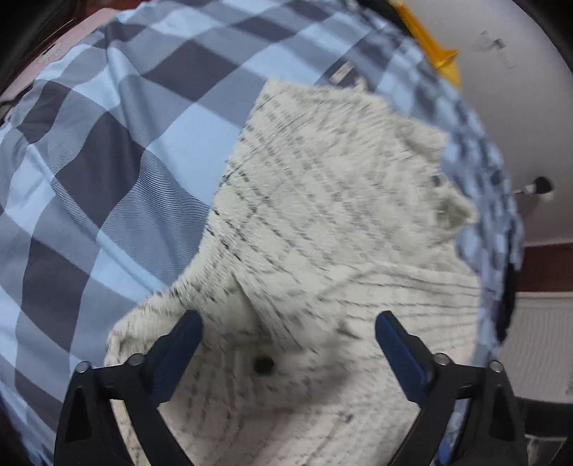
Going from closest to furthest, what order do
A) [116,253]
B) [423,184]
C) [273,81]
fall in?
[116,253], [273,81], [423,184]

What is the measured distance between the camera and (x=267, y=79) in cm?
17.3

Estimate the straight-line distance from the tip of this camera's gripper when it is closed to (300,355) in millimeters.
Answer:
52

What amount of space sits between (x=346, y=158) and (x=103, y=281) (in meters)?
0.215

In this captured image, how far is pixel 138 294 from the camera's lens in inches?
4.82

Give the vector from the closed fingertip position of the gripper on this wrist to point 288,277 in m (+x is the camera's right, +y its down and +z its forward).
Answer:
(-0.001, -0.015, 0.020)

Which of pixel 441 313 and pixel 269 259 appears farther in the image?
pixel 441 313

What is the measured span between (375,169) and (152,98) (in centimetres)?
21.0

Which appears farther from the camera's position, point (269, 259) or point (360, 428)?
point (360, 428)

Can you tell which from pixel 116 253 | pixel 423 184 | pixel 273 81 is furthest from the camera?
pixel 423 184

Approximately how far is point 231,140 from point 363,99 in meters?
0.138

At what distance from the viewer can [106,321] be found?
0.110 meters

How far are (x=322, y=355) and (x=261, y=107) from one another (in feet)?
0.666

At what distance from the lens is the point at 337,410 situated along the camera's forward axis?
0.168 m

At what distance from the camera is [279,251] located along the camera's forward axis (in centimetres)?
14.9

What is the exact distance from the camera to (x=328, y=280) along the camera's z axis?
163 mm

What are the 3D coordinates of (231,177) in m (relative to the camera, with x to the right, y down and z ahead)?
(-0.039, -0.047, 0.138)

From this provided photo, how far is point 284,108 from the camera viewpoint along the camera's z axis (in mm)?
158

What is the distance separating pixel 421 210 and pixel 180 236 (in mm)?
219

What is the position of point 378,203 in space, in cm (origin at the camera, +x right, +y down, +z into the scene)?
(7.8, -4.1, 18.3)

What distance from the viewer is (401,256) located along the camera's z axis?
0.192 m

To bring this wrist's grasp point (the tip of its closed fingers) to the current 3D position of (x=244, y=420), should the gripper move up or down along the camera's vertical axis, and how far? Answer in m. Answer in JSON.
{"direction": "down", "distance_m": 0.099}

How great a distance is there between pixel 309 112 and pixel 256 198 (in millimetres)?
97

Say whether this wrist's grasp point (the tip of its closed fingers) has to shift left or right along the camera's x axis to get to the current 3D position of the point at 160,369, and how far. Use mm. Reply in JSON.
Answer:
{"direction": "left", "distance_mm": 49}

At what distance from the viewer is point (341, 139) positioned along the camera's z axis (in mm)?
174

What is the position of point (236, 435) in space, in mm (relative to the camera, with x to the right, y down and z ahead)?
(-43, 149, 127)

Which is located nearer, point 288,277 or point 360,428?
point 288,277
